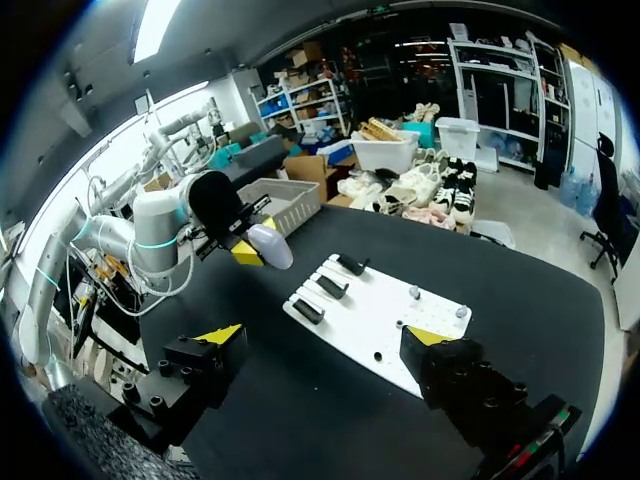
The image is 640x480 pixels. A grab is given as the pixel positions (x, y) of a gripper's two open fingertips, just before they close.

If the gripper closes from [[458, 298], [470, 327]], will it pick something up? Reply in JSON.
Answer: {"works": true}

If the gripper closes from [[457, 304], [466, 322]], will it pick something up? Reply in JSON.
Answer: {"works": true}

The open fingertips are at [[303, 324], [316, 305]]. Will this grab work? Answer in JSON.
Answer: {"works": true}

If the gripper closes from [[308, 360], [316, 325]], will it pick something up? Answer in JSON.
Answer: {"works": false, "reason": "finger_hits_object"}

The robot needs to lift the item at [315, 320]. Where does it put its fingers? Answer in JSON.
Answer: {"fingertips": [[303, 324], [319, 307]]}

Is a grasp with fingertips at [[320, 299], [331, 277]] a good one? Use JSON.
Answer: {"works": true}

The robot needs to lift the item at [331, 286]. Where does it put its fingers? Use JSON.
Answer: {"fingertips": [[326, 300], [340, 283]]}

